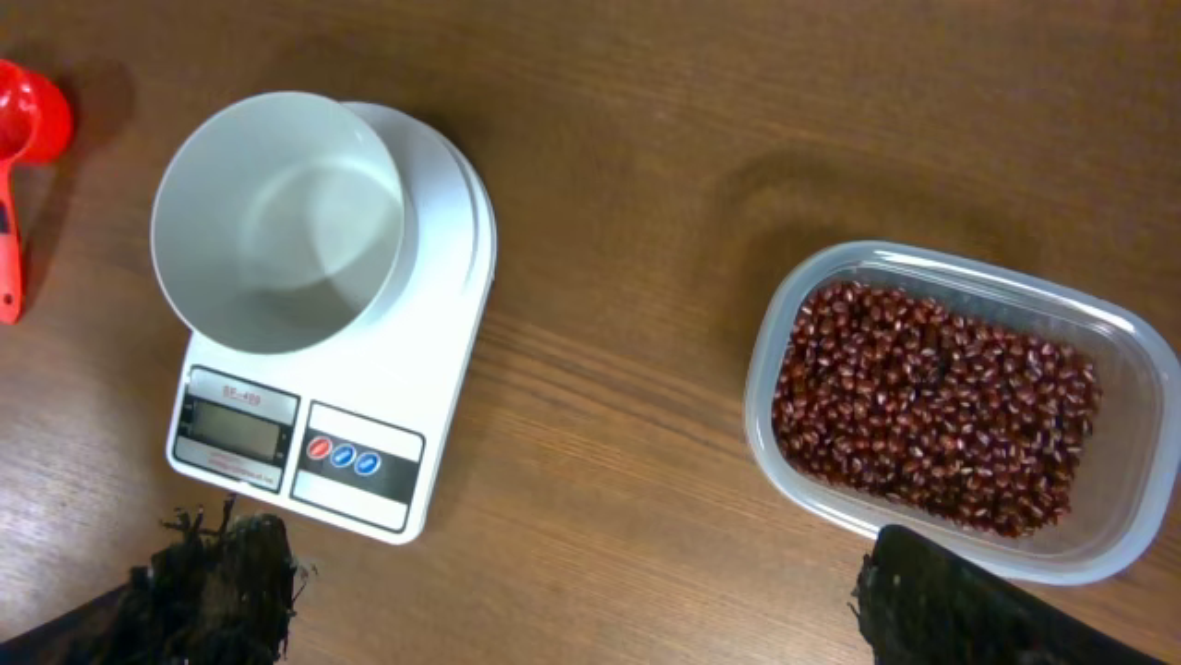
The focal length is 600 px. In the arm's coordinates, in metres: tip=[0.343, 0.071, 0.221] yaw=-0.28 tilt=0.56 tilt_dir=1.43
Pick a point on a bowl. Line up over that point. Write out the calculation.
Bowl: at (281, 202)
Where the gripper would land: (624, 449)
Error right in the picture ≈ -0.177 m
Error up in the picture ≈ 0.128 m
Picture right, in the arm's axes = (cos(yaw), sin(yaw)) = (cos(-0.28), sin(-0.28)) = (0.961, -0.276)
Picture up, in the arm's axes = (-sin(yaw), cos(yaw)) = (0.276, 0.961)
Move = error right × picture right + error up × picture up = -0.177 × (0.961, -0.276) + 0.128 × (0.276, 0.961) = (-0.135, 0.172) m
Goal = tip + move = (0.343, 0.071) + (-0.135, 0.172) = (0.208, 0.243) m
Distance to move = √((-0.135)² + 0.172²) = 0.219 m
Lined up to begin with (within 0.02 m)? 0.219 ≥ 0.02, so no
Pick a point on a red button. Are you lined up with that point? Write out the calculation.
Red button: at (322, 444)
Where the gripper would land: (624, 449)
Error right in the picture ≈ -0.162 m
Error up in the picture ≈ 0.002 m
Picture right, in the arm's axes = (cos(yaw), sin(yaw)) = (cos(-0.28), sin(-0.28)) = (0.961, -0.276)
Picture up, in the arm's axes = (-sin(yaw), cos(yaw)) = (0.276, 0.961)
Move = error right × picture right + error up × picture up = -0.162 × (0.961, -0.276) + 0.002 × (0.276, 0.961) = (-0.155, 0.047) m
Goal = tip + move = (0.343, 0.071) + (-0.155, 0.047) = (0.188, 0.118) m
Distance to move = √((-0.155)² + 0.047²) = 0.162 m
Lined up (within 0.02 m)? 0.162 ≥ 0.02, so no
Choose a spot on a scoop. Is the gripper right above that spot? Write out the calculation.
Scoop: at (34, 109)
Where the gripper would land: (624, 449)
Error right in the picture ≈ -0.347 m
Error up in the picture ≈ 0.196 m
Picture right, in the arm's axes = (cos(yaw), sin(yaw)) = (cos(-0.28), sin(-0.28)) = (0.961, -0.276)
Picture up, in the arm's axes = (-sin(yaw), cos(yaw)) = (0.276, 0.961)
Move = error right × picture right + error up × picture up = -0.347 × (0.961, -0.276) + 0.196 × (0.276, 0.961) = (-0.279, 0.284) m
Goal = tip + move = (0.343, 0.071) + (-0.279, 0.284) = (0.064, 0.355) m
Distance to move = √((-0.279)² + 0.284²) = 0.398 m
Lined up (within 0.02 m)? 0.398 ≥ 0.02, so no
